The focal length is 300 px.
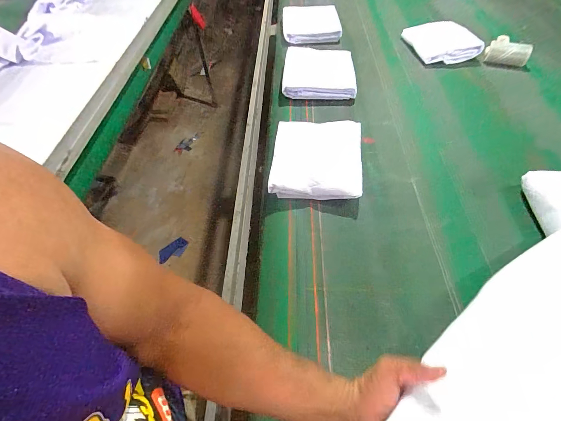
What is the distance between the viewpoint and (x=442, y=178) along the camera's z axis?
2.140ft

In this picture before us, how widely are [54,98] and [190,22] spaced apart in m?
1.248

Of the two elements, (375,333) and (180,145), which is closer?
(375,333)

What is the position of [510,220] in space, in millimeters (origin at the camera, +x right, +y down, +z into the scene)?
(462, 20, 595)

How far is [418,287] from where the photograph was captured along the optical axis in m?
0.518

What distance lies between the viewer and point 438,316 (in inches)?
18.86

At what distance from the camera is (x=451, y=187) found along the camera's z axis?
0.643 meters

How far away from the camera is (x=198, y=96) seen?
8.221 feet

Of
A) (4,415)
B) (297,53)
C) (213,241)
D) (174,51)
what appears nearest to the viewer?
(4,415)

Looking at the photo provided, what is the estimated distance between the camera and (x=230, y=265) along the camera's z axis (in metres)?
0.586

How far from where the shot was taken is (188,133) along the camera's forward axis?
7.485 ft

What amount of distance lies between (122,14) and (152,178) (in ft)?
2.960

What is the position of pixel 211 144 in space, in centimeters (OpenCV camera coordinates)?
(-48.9, -46.7, 210.1)

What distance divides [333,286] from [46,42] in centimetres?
137.5

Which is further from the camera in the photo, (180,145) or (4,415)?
(180,145)

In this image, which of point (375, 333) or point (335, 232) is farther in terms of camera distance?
point (335, 232)

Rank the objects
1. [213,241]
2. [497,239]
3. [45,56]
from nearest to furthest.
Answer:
1. [497,239]
2. [45,56]
3. [213,241]

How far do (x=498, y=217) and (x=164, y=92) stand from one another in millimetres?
2200

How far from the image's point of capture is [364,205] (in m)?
0.629

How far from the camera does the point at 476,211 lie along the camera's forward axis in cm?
61.4

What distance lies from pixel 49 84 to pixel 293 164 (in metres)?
1.049

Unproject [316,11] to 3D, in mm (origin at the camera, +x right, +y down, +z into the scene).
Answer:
(142, -788, 1173)

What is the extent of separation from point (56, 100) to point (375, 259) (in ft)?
4.277
